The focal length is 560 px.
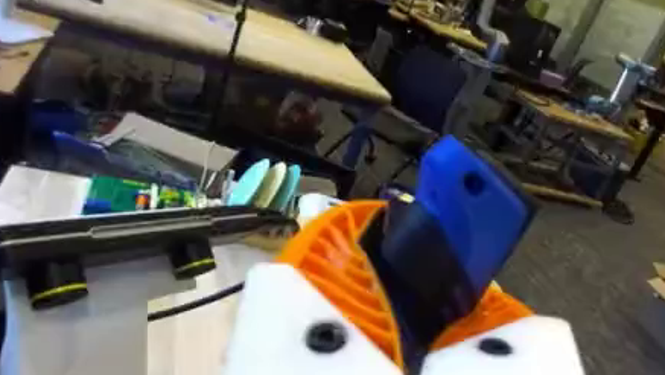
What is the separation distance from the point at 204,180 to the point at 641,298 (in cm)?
330.9

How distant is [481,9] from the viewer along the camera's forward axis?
4.480 meters

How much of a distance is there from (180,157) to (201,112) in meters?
1.748

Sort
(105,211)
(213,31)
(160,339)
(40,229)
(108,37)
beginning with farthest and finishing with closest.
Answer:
(213,31), (108,37), (105,211), (160,339), (40,229)

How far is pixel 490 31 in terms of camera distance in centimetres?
437.6

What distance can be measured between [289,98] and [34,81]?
177.1cm

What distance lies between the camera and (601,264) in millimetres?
3688

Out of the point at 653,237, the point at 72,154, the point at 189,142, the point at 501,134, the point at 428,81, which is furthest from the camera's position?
the point at 501,134

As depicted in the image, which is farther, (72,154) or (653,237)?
(653,237)

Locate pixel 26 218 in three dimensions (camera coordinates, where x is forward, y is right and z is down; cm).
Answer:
(74.4, -37.9, 3.9)

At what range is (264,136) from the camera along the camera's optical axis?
7.663 feet

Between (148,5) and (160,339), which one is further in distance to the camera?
(148,5)

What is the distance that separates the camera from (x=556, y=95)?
193.18 inches

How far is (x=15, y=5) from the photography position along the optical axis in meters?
1.835

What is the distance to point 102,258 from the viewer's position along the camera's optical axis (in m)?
0.234

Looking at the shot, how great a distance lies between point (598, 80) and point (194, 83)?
420.7 centimetres

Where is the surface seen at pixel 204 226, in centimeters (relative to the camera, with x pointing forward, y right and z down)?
(26.8, -5.9, 1.8)

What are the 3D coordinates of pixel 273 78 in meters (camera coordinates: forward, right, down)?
(2.246, -0.229, -0.430)

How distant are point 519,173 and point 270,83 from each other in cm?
319.8

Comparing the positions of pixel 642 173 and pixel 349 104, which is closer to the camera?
pixel 349 104

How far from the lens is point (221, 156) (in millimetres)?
1189

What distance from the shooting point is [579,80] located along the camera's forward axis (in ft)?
17.588

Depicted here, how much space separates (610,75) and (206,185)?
540.6 cm
